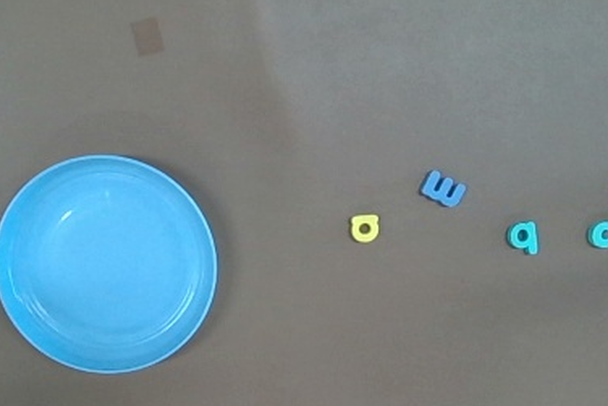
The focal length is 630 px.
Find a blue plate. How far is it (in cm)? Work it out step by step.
Pixel: (104, 243)
Opposite edges: (105, 156), (105, 372)
Span in the image = 372 - 156 = 216 px
Real span ≈ 19.8 cm
Distance = focal length * real span / span in the image = 630 * 19.8 / 216 = 57.8 cm
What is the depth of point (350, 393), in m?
0.614
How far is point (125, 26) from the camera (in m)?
0.546
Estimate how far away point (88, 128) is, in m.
0.561
